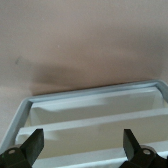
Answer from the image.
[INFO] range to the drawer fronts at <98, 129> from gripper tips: 5.1 cm
